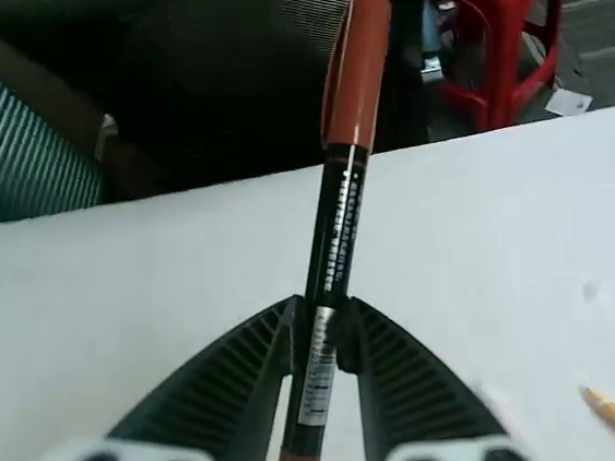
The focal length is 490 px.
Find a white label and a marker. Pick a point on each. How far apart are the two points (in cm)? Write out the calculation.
White label: at (321, 356), depth ≈ 13.7 cm
Marker: at (353, 83), depth ≈ 14.0 cm
Difference across the image ≈ 7.7 cm
Depth difference = 14.0 - 13.7 = 0.3 cm
Straight-line distance = √(difference across the image² + depth difference²) = √(7.7² + 0.3²) = 7.7 cm
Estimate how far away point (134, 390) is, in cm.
38.2
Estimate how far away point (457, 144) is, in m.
0.437
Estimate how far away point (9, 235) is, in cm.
47.1
